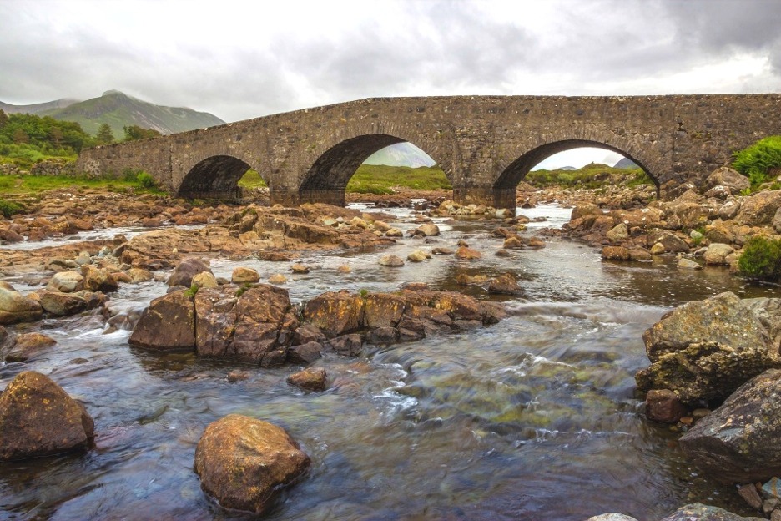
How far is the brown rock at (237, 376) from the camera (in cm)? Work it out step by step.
Edges: (226, 377), (249, 373)
True size ≈ 29.2 cm
Size in the image = √((249 − 226)² + (377 − 373)²) = 23 px
Focal length ≈ 530 px
Depth = focal length × true size ÷ size in the image = 530 × 29.2 ÷ 23 = 672.9 cm
